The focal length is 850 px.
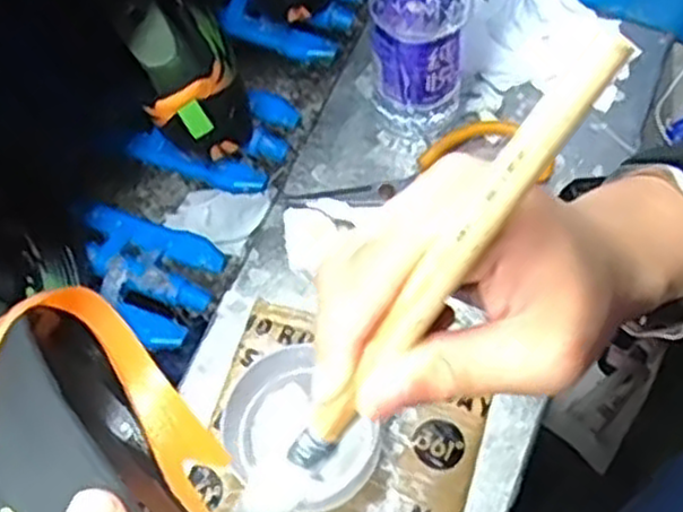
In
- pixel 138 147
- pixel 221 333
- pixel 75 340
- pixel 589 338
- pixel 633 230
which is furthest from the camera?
pixel 138 147

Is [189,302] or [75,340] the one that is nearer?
[75,340]

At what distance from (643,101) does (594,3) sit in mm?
92

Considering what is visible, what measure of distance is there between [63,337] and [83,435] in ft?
0.29

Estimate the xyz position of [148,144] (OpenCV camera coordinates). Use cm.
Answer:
(-16.2, -9.4, 72.3)

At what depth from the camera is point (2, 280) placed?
1.739 ft

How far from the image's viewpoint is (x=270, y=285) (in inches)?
24.36

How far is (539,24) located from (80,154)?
398 mm

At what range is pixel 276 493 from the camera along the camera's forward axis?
0.26 m

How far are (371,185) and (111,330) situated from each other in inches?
14.12

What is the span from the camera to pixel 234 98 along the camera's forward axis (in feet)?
2.26

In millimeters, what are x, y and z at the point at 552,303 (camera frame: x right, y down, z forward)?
(56, 13, 224)

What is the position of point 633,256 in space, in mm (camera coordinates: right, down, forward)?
(90, 0, 259)

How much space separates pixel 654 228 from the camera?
26.9 centimetres

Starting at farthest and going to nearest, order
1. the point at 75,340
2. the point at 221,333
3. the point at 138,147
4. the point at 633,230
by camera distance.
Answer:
the point at 138,147
the point at 221,333
the point at 75,340
the point at 633,230

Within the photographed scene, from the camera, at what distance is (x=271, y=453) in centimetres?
25.3

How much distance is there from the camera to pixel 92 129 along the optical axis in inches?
28.48

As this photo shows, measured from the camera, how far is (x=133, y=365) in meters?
0.31

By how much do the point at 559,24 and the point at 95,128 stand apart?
1.298ft

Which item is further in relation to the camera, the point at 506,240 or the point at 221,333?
the point at 221,333

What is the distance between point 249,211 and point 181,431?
0.47 metres

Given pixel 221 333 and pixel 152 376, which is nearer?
pixel 152 376

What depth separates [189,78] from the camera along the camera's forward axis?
598mm
